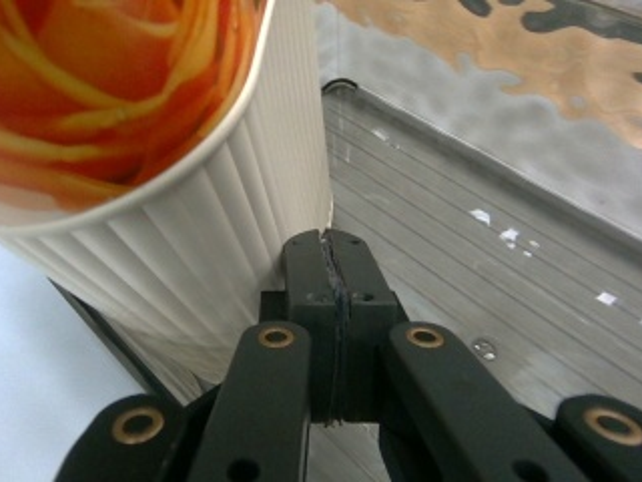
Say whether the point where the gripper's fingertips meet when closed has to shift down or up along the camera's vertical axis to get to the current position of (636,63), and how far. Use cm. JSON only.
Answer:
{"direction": "up", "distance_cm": 5.7}

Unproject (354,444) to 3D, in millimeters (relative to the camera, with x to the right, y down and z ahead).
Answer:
(11, 67, 144)

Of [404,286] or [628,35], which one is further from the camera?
[404,286]

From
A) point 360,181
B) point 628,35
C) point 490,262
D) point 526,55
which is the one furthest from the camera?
point 360,181

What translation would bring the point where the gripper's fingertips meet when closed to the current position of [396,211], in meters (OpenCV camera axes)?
(0.032, -0.019, 0.074)

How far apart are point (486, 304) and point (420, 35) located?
108 millimetres

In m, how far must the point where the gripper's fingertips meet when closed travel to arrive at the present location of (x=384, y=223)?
0.08

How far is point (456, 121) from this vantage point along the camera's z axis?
19.5 cm

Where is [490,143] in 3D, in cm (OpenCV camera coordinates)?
(7.1, -4.1, 19.1)

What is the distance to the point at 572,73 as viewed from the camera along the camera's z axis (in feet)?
0.48

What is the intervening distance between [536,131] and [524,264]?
0.165 feet

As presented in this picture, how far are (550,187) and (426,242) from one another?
0.06m

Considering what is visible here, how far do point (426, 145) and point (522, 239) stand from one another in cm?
5.8

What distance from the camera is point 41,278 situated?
0.592 ft

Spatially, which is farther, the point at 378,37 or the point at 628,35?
the point at 378,37

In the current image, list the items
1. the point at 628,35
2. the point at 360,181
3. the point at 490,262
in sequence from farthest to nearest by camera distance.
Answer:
the point at 360,181, the point at 490,262, the point at 628,35

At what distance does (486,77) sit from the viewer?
0.17 metres

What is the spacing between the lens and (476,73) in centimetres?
17.1

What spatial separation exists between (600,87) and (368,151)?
0.09 meters

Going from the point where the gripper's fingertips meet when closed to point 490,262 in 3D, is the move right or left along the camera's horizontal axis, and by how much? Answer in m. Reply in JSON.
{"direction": "right", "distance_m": 0.066}

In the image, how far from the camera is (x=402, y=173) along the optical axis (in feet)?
0.64

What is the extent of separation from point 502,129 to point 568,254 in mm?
55

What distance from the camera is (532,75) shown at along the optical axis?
156mm

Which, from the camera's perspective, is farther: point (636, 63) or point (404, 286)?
point (404, 286)

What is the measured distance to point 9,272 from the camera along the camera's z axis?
183 mm

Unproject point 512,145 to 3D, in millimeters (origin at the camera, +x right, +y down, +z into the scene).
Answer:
(77, -39, 184)

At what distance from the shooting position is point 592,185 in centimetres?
17.2
